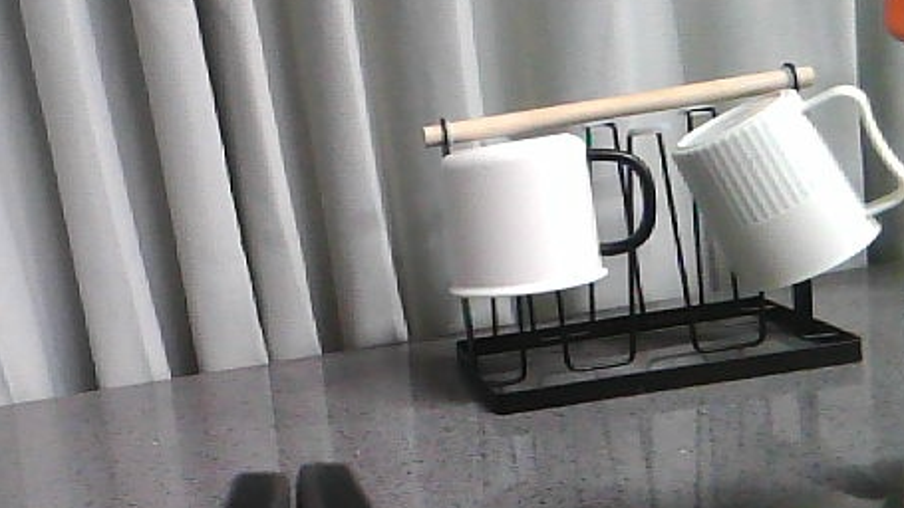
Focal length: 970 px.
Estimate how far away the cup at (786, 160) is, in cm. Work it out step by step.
Physical span ≈ 10.6 cm
Endpoints: (753, 101), (842, 260)
Span in the image = √((842 − 753)² + (260 − 101)²) = 182 px
Depth = focal length × physical span ÷ span in the image = 970 × 10.6 ÷ 182 = 56.5 cm
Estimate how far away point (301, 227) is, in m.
0.794
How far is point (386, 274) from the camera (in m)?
0.800
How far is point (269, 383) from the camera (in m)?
0.725
